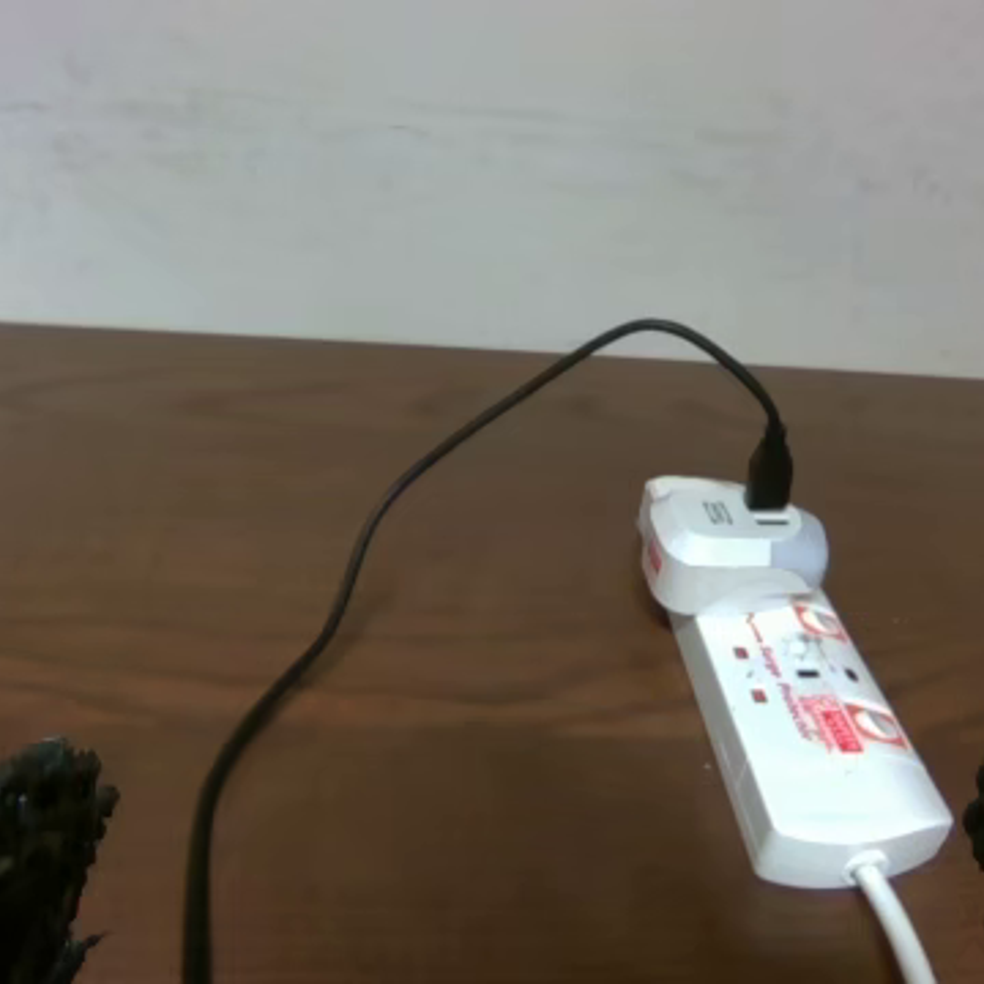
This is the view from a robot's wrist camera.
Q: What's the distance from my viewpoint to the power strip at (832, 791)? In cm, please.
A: 27.5 centimetres
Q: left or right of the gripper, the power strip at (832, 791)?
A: right
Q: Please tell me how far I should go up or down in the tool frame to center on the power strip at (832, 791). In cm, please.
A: 12.9 centimetres down
